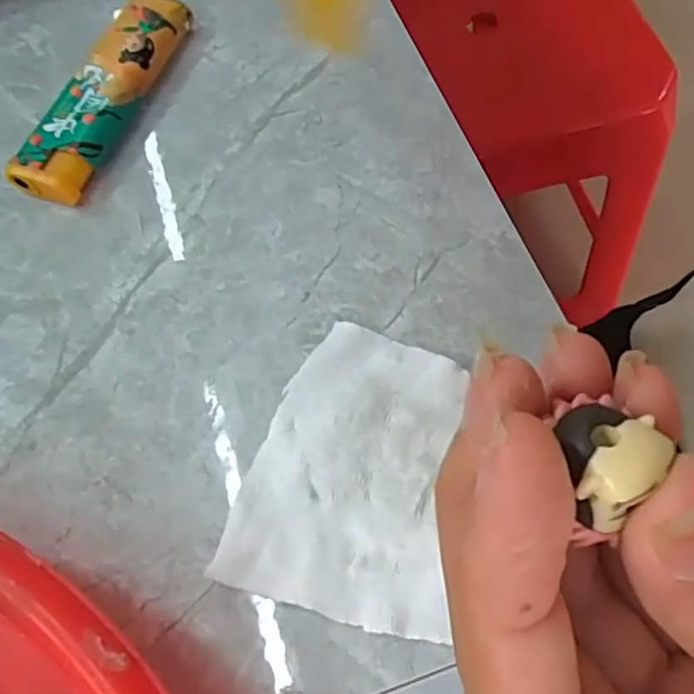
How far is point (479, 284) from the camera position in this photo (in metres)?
0.170

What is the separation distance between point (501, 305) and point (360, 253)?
4.0 centimetres

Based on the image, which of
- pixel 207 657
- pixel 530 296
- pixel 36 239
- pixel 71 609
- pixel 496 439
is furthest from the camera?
pixel 36 239

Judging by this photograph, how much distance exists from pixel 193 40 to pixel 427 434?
0.153 meters

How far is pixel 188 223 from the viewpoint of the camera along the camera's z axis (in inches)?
7.30

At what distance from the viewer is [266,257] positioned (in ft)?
0.586

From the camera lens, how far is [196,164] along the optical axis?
19.4 cm

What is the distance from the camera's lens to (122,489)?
15.6 cm

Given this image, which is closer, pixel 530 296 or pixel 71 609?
pixel 71 609

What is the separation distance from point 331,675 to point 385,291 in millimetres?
91

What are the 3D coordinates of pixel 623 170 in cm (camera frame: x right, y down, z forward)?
(27.3, -17.4, 63.3)

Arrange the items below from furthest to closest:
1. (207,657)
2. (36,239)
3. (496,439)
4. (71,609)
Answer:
1. (36,239)
2. (207,657)
3. (71,609)
4. (496,439)

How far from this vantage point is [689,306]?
1.086ft

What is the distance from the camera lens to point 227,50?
21.2 cm

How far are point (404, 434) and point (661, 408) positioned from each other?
0.230ft

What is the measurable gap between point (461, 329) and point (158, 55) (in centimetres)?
12.9

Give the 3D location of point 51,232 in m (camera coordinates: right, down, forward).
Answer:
(-0.085, -0.033, 0.189)

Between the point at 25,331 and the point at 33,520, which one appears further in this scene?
the point at 25,331

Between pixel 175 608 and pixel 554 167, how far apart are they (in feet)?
1.813

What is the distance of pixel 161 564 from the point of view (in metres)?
0.148

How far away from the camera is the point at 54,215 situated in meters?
0.191

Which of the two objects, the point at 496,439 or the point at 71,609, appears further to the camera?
the point at 71,609

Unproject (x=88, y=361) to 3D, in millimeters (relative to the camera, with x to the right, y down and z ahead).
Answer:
(-67, 4, 171)
